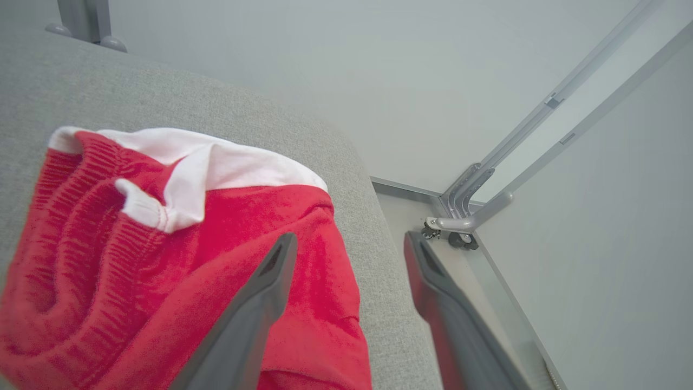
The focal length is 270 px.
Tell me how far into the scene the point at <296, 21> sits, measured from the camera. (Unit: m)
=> 0.481m
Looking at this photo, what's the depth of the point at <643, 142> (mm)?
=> 513mm
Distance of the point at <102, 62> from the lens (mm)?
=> 227mm
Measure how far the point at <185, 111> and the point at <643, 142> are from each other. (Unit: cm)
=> 80.1cm
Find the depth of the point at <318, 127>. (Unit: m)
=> 0.332m
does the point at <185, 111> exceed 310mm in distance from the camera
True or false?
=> False
